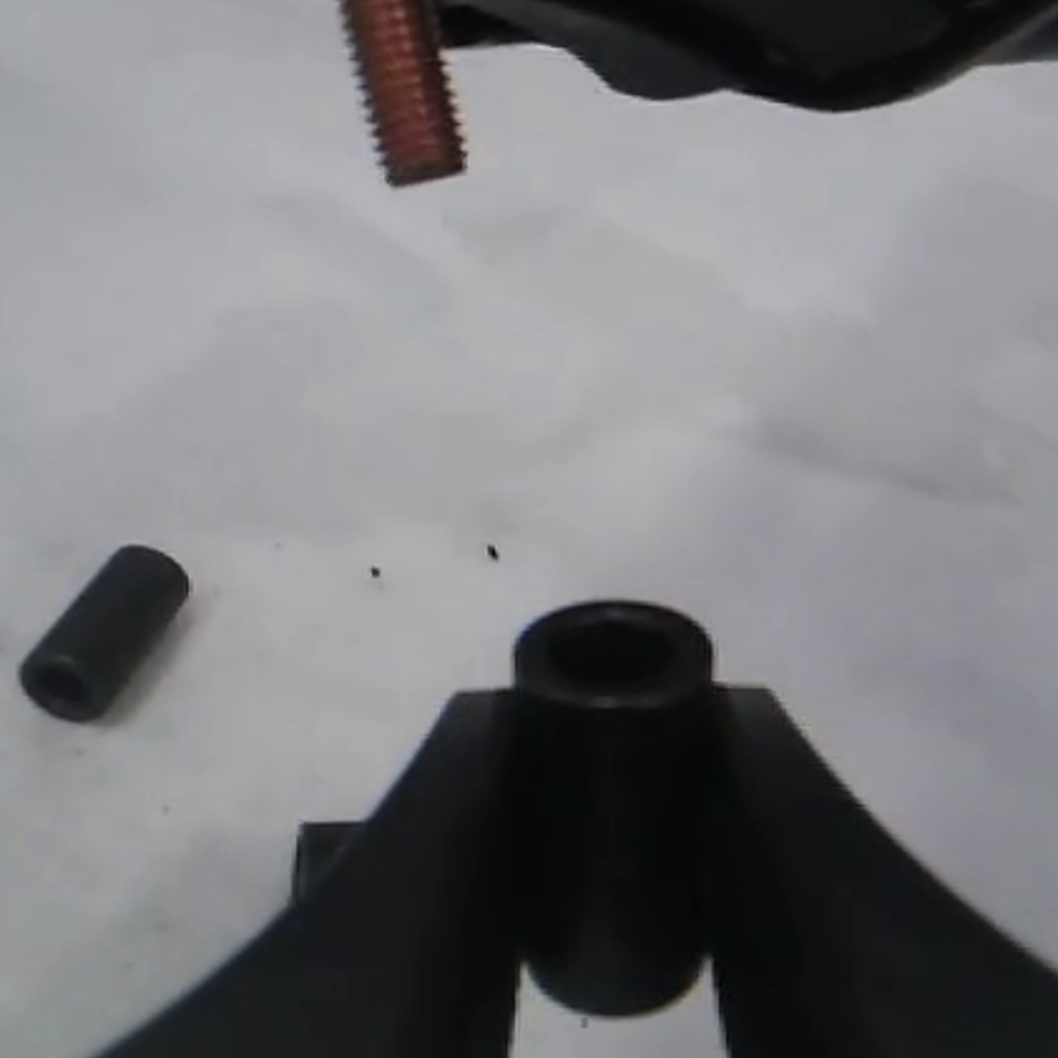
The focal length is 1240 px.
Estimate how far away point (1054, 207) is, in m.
0.56
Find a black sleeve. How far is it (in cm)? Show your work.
Pixel: (614, 830)
Opposite edges: (614, 601), (614, 1016)
Apparent span = 1016 − 601 = 415 px
Real span ≈ 3.7 cm
Distance = focal length × real span / apparent span = 1240 × 3.7 / 415 = 11.1 cm
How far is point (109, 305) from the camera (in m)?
0.33
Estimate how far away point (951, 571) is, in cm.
33.9
